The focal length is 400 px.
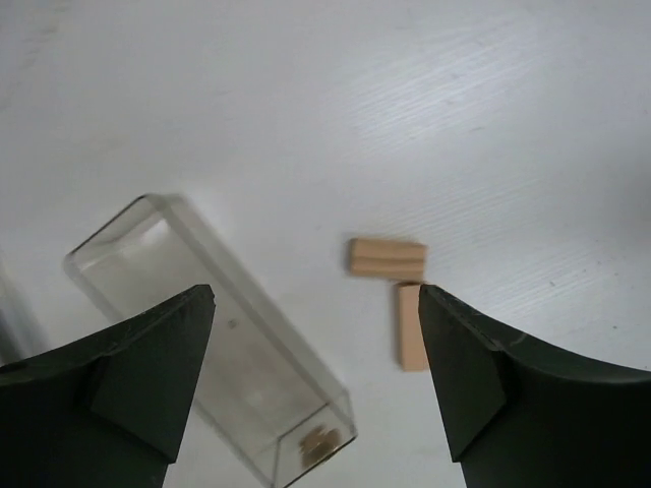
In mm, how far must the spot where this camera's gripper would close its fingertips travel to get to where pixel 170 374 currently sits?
57

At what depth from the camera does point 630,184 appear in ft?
1.074

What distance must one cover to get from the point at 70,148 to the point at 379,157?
0.795 feet

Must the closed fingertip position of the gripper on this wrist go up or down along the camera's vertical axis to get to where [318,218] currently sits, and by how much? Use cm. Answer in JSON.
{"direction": "up", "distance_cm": 4.2}

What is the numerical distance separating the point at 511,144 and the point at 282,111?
18.5 cm

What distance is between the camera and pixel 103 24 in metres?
0.293

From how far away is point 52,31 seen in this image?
0.293 meters

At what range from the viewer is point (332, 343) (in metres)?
0.341

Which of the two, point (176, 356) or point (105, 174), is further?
point (105, 174)

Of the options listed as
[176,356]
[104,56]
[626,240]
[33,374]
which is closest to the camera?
[33,374]

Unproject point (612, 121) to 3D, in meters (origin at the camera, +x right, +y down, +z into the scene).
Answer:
(0.230, -0.104, 0.319)

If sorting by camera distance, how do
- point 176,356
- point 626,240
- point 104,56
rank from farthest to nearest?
1. point 626,240
2. point 104,56
3. point 176,356

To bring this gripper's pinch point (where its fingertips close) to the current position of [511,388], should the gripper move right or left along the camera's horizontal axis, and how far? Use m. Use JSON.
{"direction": "right", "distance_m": 0.040}

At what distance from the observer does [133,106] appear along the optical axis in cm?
30.4

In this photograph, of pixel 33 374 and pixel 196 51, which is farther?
pixel 196 51

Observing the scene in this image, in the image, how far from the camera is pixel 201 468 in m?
0.357

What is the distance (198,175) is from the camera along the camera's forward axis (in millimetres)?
314

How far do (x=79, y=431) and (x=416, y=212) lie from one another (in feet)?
0.939

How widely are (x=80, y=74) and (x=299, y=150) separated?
6.87 inches

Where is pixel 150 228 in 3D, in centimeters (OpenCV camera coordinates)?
(-14.4, -1.7, 31.9)

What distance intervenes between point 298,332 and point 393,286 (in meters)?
0.089

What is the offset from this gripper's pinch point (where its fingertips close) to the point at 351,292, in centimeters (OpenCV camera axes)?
(2.5, 1.9, 18.5)

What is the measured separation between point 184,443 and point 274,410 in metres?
0.087

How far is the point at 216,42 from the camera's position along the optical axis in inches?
11.74

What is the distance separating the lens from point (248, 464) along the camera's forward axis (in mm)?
358

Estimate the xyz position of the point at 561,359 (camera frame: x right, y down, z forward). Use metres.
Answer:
(0.046, 0.021, 0.077)
